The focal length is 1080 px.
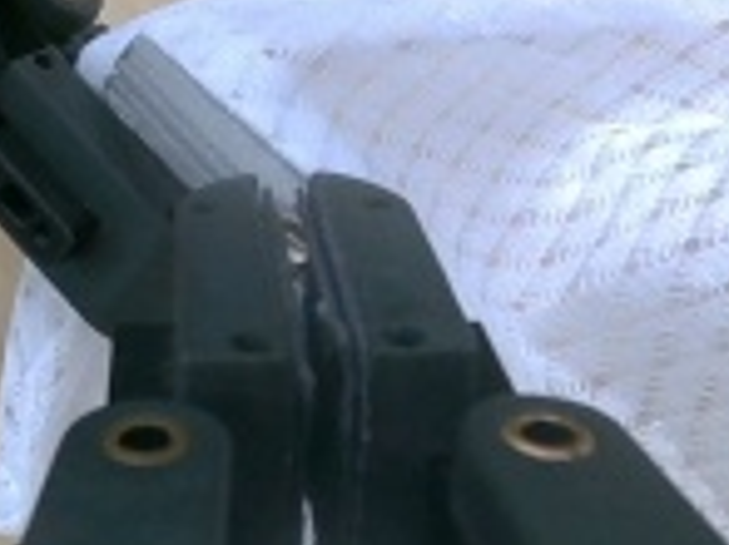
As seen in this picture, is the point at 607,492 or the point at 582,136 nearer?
the point at 607,492

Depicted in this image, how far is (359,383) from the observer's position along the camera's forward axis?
0.261 feet

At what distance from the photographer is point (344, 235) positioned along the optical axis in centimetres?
9.6

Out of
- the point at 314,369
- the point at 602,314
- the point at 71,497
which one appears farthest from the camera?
the point at 602,314

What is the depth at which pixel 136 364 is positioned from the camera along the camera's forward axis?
83 millimetres

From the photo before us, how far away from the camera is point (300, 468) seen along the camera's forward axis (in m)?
0.080

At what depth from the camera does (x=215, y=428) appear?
0.071 m

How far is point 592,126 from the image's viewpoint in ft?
0.683

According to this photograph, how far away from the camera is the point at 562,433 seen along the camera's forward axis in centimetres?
7.5

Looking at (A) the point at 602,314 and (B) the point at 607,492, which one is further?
(A) the point at 602,314

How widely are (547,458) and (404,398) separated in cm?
1.2

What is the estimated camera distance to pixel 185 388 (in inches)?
3.01

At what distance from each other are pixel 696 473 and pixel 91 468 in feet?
0.431

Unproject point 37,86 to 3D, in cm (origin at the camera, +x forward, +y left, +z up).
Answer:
(14.4, 4.5, 2.6)

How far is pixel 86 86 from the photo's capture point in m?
0.150

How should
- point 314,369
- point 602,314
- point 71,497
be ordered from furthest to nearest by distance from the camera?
point 602,314 > point 314,369 > point 71,497

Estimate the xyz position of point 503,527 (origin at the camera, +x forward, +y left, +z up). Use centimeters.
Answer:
(6.7, -0.8, -1.5)

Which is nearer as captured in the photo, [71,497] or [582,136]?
[71,497]

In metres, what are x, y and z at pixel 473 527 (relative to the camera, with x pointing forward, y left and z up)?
(0.071, -0.007, -0.016)

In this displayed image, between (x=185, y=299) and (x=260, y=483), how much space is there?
0.050ft

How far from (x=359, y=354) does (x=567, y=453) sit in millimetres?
16

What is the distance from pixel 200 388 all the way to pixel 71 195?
7.7 centimetres

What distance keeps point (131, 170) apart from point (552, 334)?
89mm
